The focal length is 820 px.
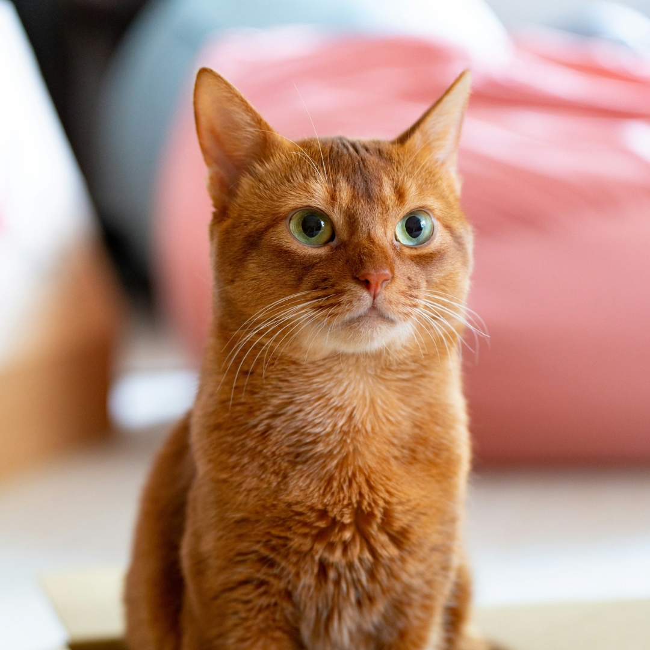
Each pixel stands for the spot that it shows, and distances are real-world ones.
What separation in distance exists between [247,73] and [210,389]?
1684mm

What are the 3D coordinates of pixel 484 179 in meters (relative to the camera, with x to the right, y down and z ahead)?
(0.38, -0.35, 1.95)

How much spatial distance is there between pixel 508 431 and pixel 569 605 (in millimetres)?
814

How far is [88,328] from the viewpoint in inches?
93.9

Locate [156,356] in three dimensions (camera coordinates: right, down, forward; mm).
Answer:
(-694, 130, 3381)

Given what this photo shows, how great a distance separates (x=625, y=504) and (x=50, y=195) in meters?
1.81

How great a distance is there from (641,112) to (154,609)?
1.84 metres

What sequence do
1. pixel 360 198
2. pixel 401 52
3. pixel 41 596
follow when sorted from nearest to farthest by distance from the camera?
pixel 360 198, pixel 41 596, pixel 401 52

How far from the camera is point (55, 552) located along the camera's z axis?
189cm

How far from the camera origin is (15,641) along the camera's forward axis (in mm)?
1228

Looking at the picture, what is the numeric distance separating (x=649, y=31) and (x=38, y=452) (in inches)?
127

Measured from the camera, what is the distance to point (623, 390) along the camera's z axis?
78.2 inches

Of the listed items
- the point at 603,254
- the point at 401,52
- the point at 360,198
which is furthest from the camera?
the point at 401,52

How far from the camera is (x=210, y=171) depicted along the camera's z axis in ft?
3.28

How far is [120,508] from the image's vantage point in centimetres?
212

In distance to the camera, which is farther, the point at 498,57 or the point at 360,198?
the point at 498,57

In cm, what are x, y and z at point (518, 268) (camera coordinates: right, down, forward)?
(46, -13, 193)

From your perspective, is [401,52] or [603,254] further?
[401,52]

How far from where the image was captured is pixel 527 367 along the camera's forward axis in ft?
6.51

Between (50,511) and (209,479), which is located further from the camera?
(50,511)

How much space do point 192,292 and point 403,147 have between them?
140cm

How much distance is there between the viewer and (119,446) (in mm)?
2469

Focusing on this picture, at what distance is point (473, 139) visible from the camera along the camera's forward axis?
204cm
